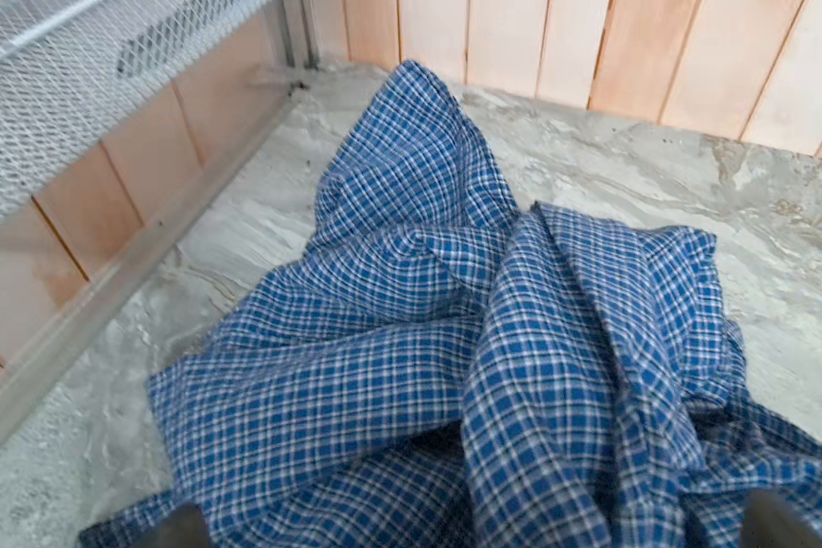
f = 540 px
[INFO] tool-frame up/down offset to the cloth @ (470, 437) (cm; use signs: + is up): -4
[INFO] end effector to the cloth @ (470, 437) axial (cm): 6
